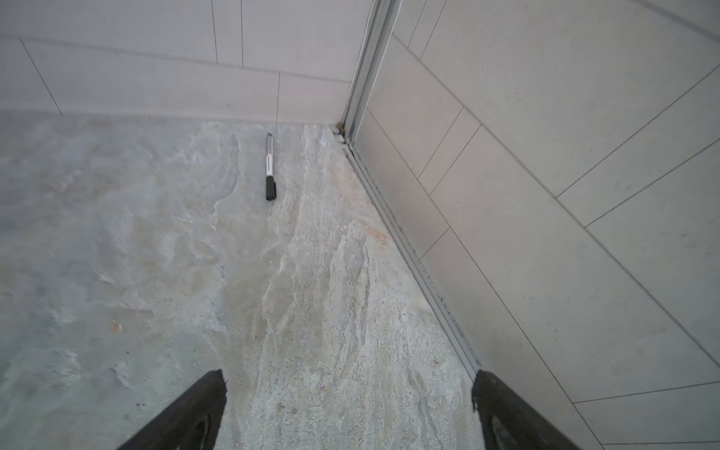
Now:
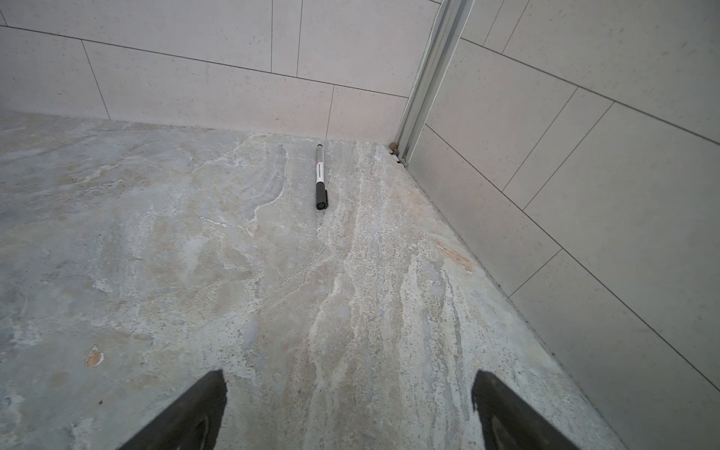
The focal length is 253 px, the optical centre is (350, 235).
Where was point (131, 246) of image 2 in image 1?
[119, 245]
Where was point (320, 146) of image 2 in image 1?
[269, 136]
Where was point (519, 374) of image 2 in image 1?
[403, 315]
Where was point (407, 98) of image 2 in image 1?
[350, 83]
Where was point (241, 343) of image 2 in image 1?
[214, 310]
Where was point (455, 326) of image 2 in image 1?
[366, 287]
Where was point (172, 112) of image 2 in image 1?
[124, 104]
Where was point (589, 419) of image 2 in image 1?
[441, 337]
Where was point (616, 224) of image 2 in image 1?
[476, 214]
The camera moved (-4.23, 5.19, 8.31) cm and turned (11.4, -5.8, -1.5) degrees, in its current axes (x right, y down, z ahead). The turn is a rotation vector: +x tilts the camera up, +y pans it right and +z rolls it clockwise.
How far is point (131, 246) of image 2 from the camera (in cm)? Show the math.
In image 1: (119, 245)
Lens distortion: small
Without the rotation = (119, 245) rotated by (-11.4, 5.8, 1.5) degrees = (157, 288)
Parallax in y = 288 - 246 = 42 px
Pixels from centre = 288 - 235 = 53 px
Depth = (focal length * move down - pixels from centre * move ahead) / parallax = (253 * 5.19 - 53 * 8.31) / 42 = (1313.07 - 440.43) / 42 = 872.64 / 42 = 20.8 cm
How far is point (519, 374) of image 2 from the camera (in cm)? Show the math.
In image 1: (403, 315)
Lens distortion: small, but non-square pixels can throw off triangulation
Estimated depth ≈ 20.6 cm
